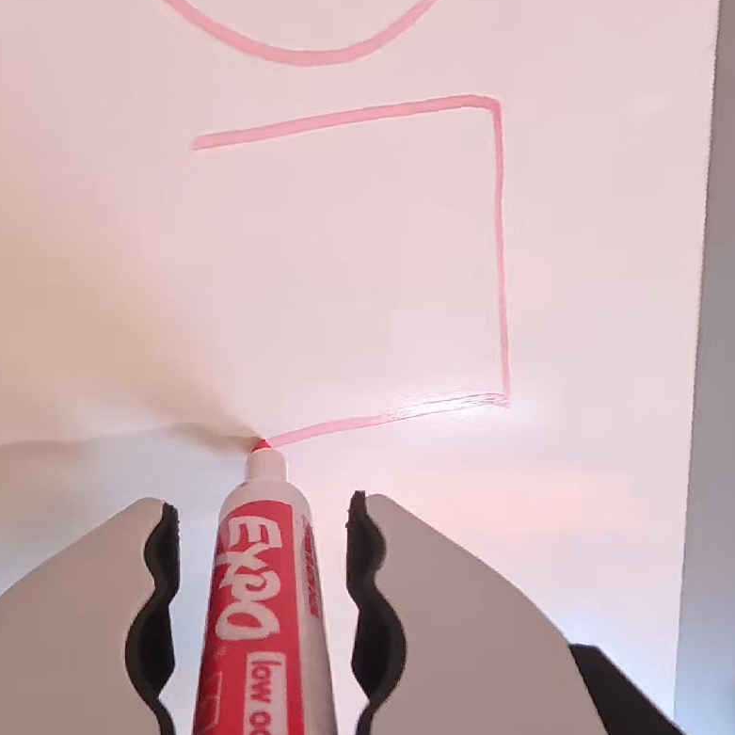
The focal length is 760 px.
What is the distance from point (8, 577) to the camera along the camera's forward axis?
5.55 inches

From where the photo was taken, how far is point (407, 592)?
0.100 m

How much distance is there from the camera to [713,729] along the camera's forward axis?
8.80 inches

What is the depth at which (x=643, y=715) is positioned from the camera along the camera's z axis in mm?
81

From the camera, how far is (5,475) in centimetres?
14.0

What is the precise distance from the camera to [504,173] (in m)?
0.178

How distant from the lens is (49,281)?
143mm

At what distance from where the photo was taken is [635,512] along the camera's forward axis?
20.2 cm

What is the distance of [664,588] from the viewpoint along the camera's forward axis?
0.209 m
